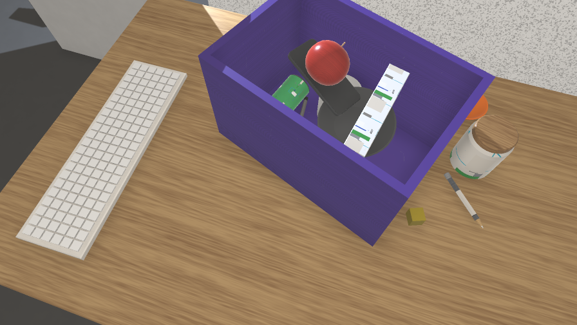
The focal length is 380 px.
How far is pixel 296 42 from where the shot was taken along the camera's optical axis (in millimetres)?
798

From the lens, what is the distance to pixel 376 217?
578 mm

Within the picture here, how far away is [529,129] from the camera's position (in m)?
0.794

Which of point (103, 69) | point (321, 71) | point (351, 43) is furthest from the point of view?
point (103, 69)

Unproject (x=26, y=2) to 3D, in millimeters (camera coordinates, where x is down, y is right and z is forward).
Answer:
(-936, -1535, 2200)

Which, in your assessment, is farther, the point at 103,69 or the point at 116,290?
the point at 103,69

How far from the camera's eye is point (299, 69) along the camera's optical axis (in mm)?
669

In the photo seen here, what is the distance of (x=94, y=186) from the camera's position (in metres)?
0.704

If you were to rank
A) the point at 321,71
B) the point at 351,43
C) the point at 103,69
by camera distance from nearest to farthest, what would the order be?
1. the point at 321,71
2. the point at 351,43
3. the point at 103,69

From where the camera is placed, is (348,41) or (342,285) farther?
(348,41)

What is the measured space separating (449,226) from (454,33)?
2.242 feet

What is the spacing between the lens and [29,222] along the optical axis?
66.8 centimetres

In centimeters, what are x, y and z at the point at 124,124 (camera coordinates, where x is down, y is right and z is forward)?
(-7.7, -33.5, 76.9)

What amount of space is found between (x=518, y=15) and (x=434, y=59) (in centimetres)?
59.5

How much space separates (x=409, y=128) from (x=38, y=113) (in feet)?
5.941

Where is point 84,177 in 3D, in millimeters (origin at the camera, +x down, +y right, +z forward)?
(29, -385, 711)

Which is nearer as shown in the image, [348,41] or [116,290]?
[116,290]

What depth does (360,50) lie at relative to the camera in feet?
2.308

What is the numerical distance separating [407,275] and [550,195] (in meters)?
0.335

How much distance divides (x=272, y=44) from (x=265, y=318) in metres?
0.494

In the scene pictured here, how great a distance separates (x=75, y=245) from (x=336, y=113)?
1.668 feet

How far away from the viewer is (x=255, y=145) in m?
0.697

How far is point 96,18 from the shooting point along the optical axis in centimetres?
170.5
